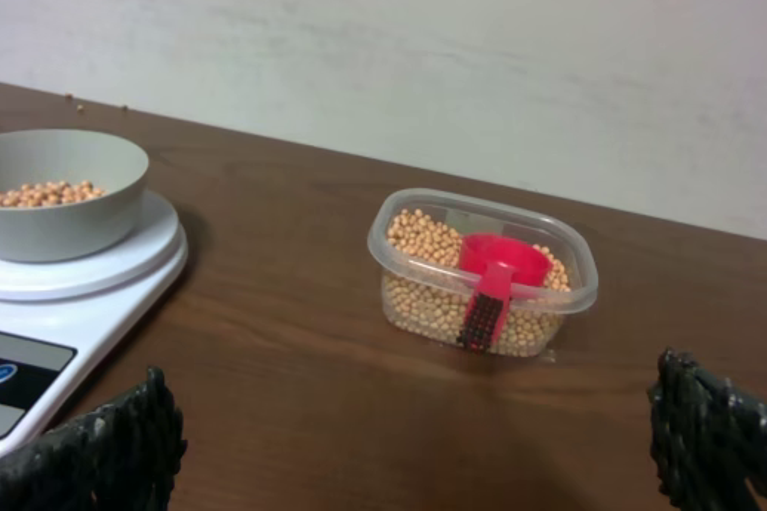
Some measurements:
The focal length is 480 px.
<question>How far forward is the scale at (39,326), measured from the fingertips along where the gripper points?</question>
<answer>15.7 cm</answer>
<question>does the bowl at (39,193) fall within 19 cm of gripper tips</question>
<answer>No</answer>
<question>Where does the scale at (39,326) sit, left or right, with respect to the gripper?</question>
<answer>Left</answer>
